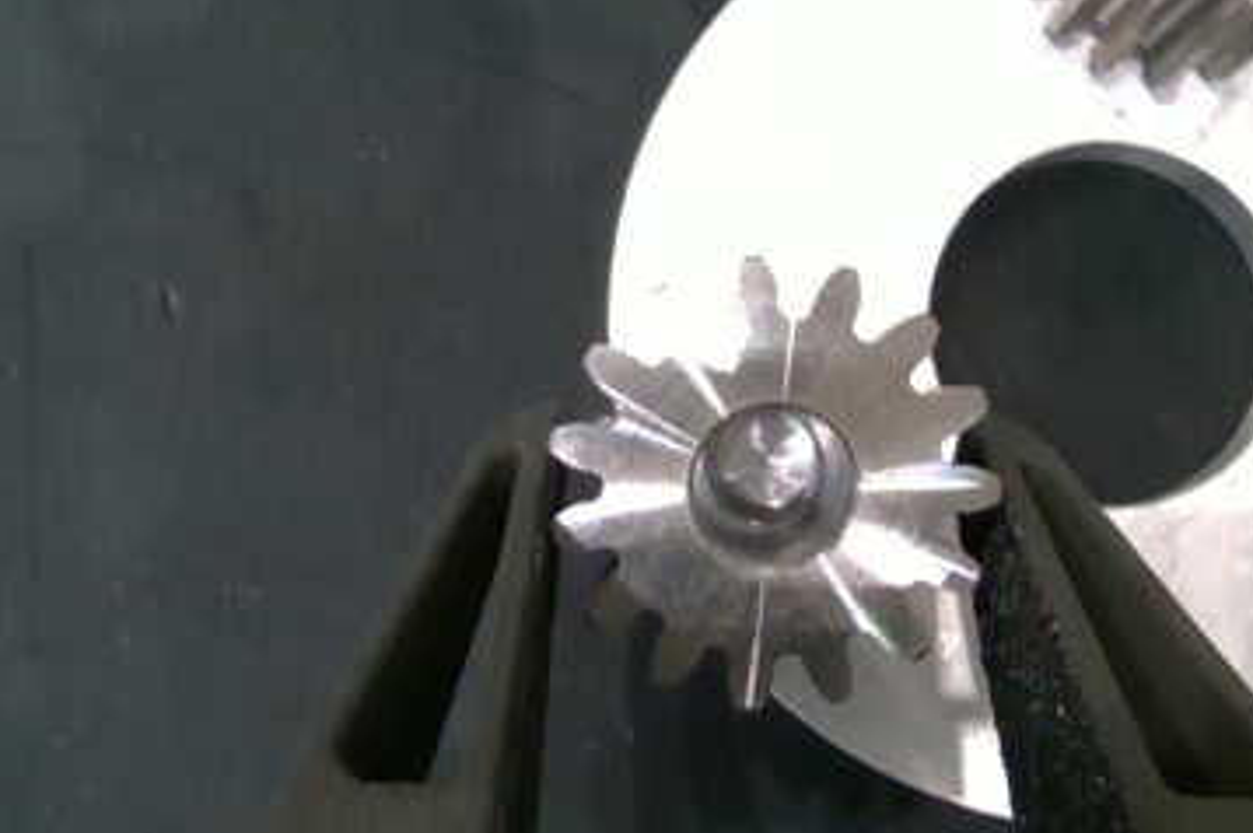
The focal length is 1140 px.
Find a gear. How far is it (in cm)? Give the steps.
Location: (782, 502)
Opposite edges: (597, 593), (962, 386)
Size in the image = √((962 − 597)² + (593 − 386)²) = 420 px
Actual size ≈ 3.9 cm
Distance = focal length × actual size / size in the image = 1140 × 3.9 / 420 = 10.6 cm
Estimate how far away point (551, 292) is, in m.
0.16
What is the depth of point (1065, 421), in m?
0.17
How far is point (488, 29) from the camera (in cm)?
16.6
